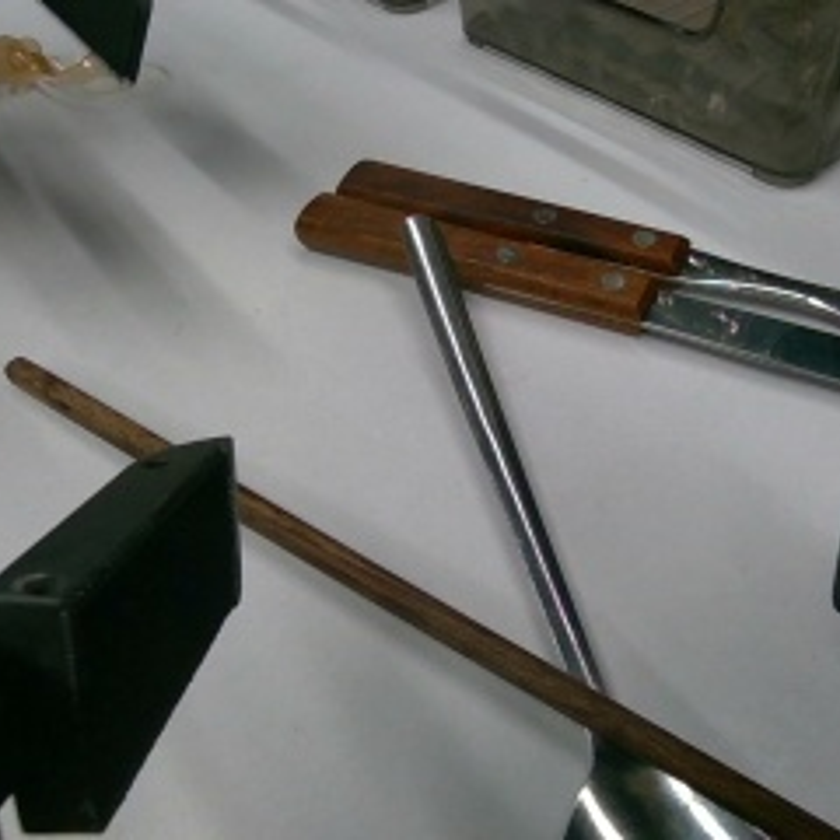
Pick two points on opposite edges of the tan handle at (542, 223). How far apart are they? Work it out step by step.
Actual size ≈ 9.6 cm
Edges: (344, 175), (685, 258)
Size in the image = √((685 - 344)² + (258 - 175)²) = 351 px
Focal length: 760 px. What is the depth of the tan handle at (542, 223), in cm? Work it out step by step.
Distance = focal length · actual size / size in the image = 760 · 9.6 / 351 = 20.8 cm
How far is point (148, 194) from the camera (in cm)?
23.9
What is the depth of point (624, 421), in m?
0.164
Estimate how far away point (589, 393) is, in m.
0.170
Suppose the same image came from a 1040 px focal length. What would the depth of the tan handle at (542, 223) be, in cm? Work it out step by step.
Distance = focal length · actual size / size in the image = 1040 · 9.6 / 351 = 28.4 cm
